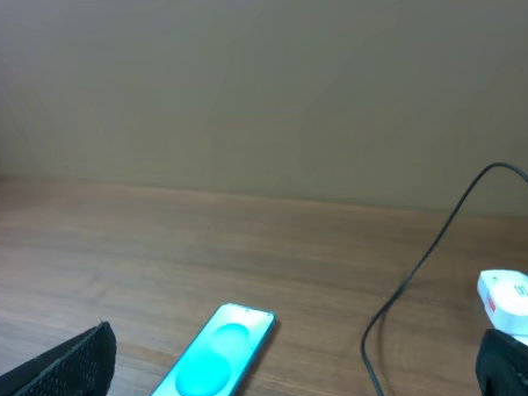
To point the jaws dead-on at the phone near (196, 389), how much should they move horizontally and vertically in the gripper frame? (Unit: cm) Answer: It's 8.9 cm to the left and 21.1 cm down in the gripper's frame.
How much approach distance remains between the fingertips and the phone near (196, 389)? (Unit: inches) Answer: Looks like 6.4 in.
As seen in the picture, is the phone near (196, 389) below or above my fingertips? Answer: In the picture, the phone near (196, 389) is below the fingertips.
